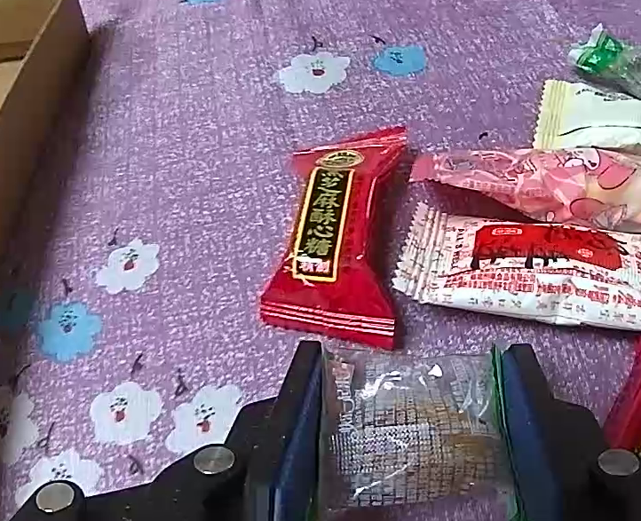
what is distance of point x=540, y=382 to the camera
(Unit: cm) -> 9.8 cm
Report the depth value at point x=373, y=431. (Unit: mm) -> 112 mm
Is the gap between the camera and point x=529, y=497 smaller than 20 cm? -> yes
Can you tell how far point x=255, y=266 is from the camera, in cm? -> 15.3 cm
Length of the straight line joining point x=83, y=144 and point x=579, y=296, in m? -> 0.174 m
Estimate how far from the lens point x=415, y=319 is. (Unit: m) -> 0.139 m
